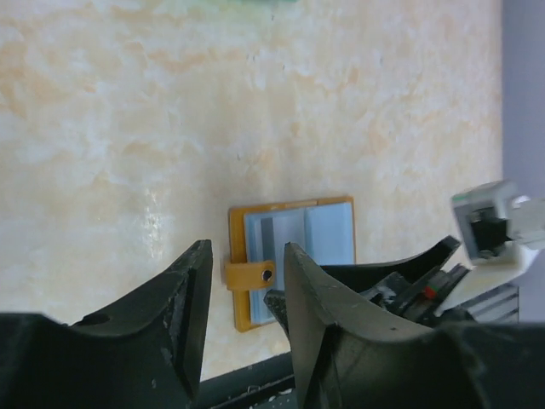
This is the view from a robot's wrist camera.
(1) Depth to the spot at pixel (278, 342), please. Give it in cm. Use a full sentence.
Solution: The spot at pixel (278, 342) appears at a camera distance of 33.7 cm.
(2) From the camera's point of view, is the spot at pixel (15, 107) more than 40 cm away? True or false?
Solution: False.
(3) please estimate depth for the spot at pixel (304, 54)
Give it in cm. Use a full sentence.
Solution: Seen from the camera, the spot at pixel (304, 54) lies at a depth of 35.6 cm.
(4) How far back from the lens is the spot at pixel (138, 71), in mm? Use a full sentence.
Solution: The camera sees the spot at pixel (138, 71) at a depth of 249 mm.
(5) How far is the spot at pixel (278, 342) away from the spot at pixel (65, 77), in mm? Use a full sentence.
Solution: Measured point to point, the spot at pixel (278, 342) and the spot at pixel (65, 77) are 272 mm apart.
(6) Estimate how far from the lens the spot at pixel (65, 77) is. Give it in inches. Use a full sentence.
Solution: From the viewpoint of this photo, the spot at pixel (65, 77) is 8.6 in away.
